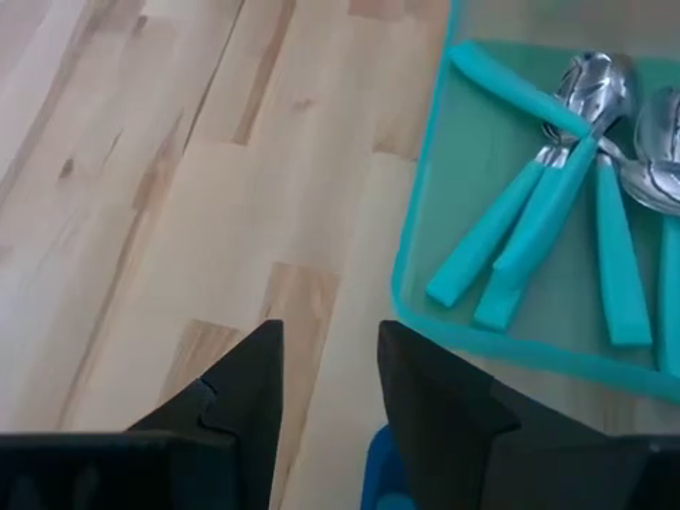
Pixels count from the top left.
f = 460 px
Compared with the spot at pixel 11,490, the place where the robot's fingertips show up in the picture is higher.
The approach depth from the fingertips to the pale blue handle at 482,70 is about 24.1 centimetres.
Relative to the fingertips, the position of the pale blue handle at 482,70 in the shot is higher.
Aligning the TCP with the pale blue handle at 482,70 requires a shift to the right.
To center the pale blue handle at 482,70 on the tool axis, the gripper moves 12.0 centimetres to the right and 7.1 centimetres up.
